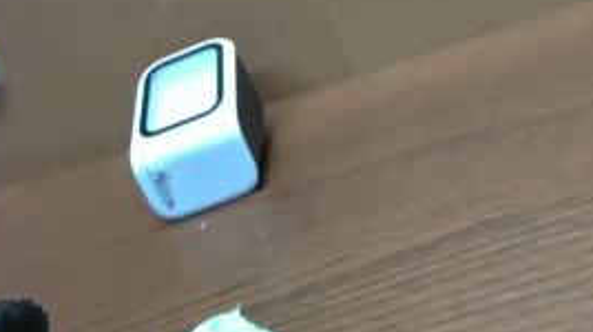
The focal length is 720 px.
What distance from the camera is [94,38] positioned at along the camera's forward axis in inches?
27.58

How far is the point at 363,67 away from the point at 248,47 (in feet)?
0.35

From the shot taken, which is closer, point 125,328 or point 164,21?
point 125,328

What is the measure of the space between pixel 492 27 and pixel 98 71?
0.38 meters

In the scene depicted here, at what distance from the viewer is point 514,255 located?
0.37 metres

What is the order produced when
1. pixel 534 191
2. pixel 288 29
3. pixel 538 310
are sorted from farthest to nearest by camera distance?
pixel 288 29
pixel 534 191
pixel 538 310

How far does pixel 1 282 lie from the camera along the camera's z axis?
625mm

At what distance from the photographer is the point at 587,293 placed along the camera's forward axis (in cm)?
32.6

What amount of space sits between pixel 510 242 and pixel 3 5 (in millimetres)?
542

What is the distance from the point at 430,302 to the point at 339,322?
0.168ft

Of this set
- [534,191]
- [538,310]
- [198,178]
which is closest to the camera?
[538,310]

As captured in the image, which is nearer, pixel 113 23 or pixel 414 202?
pixel 414 202

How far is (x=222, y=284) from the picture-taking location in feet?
1.55

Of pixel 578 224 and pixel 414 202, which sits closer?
pixel 578 224

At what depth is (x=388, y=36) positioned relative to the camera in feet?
2.05

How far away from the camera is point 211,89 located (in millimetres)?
560

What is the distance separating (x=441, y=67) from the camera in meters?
0.58

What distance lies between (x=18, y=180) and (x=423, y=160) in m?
0.51

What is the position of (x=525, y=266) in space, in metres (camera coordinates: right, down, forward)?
(0.116, 0.051, 0.359)

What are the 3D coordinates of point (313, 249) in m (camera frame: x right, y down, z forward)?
(0.012, 0.050, 0.458)

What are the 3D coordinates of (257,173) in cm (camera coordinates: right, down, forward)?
(-2.7, 0.5, 54.7)

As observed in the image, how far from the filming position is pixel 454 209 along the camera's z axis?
16.69 inches

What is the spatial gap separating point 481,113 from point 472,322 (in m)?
0.19
